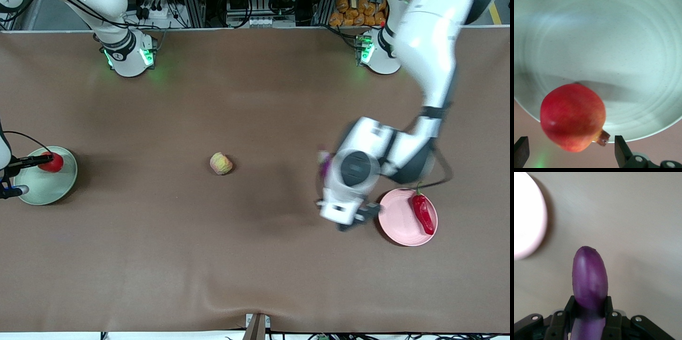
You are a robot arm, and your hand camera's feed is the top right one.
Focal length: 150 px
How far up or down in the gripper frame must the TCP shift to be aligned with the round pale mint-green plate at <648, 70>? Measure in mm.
Up: 77 mm
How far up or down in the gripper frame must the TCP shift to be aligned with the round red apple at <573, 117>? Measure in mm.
Up: 25 mm
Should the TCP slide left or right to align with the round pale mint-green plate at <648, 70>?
Right
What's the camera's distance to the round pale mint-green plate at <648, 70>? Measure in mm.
Roughly 163 mm
